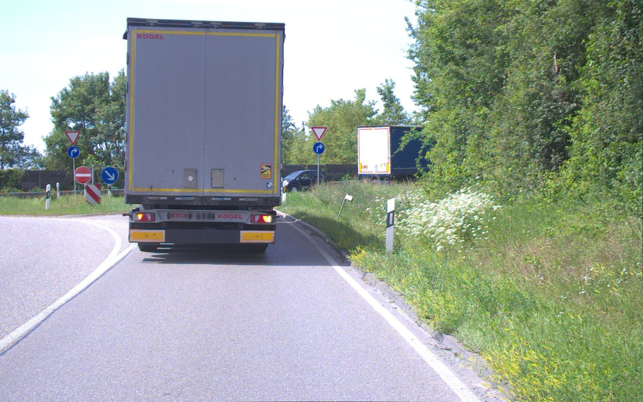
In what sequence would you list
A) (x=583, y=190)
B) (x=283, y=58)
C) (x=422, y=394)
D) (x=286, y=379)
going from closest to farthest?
(x=422, y=394), (x=286, y=379), (x=283, y=58), (x=583, y=190)

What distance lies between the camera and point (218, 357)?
9557 millimetres

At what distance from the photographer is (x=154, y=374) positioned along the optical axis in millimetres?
8737

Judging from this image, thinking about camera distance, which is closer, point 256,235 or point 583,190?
point 256,235

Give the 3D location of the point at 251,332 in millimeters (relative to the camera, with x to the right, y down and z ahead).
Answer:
(-652, 1292, 11002)

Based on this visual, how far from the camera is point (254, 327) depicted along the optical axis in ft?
37.5

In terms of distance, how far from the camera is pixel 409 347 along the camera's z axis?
10265mm

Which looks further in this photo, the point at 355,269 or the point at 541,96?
the point at 541,96

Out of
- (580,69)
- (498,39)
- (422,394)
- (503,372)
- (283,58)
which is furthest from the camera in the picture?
(498,39)

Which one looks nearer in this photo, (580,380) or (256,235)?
(580,380)

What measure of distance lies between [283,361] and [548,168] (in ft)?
45.8

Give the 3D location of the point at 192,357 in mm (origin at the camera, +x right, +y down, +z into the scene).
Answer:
(-1051, 1322, 9518)

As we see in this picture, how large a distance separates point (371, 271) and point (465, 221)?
5.75m

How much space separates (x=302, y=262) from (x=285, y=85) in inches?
128

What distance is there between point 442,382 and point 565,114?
1439cm

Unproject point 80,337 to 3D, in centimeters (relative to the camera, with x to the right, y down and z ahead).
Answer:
(-223, 130, 1072)

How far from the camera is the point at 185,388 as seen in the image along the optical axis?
324 inches

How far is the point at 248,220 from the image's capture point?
18723 mm

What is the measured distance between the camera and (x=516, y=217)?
21.9 m

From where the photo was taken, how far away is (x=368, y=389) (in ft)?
27.1

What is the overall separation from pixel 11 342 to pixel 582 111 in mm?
14232

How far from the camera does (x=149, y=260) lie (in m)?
19.6

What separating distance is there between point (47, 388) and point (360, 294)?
6.98m
